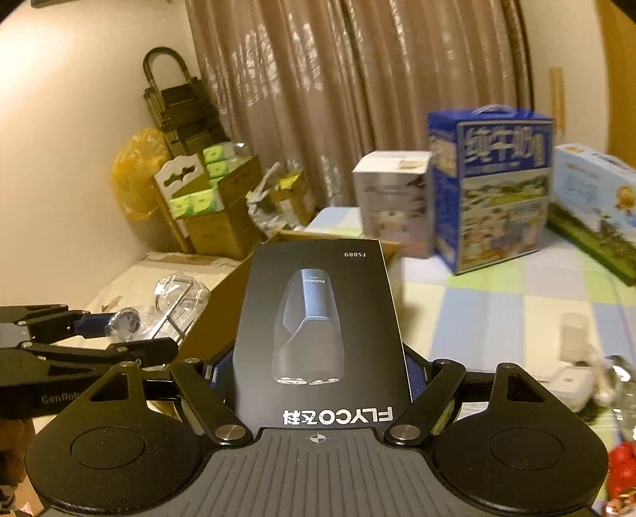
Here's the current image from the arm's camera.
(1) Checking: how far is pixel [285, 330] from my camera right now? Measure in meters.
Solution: Measured from the camera, pixel [285, 330] is 0.119 metres away.
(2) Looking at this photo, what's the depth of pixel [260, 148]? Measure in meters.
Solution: The estimated depth of pixel [260, 148] from the camera is 1.751 metres.
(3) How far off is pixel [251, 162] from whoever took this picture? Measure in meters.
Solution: The distance between the lens and pixel [251, 162] is 1.330 metres.
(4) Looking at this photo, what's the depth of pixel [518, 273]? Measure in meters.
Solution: From the lens, pixel [518, 273] is about 0.466 metres away.
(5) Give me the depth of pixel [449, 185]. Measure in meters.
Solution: The z-distance from the camera to pixel [449, 185] is 0.430 metres.
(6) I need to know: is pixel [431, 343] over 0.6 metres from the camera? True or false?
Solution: false
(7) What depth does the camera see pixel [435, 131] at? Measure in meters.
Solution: The distance between the lens and pixel [435, 131] is 0.412 metres.
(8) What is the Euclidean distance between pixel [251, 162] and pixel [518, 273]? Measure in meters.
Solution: In the real scene, pixel [251, 162] and pixel [518, 273] are separated by 1.231 metres, point to point.
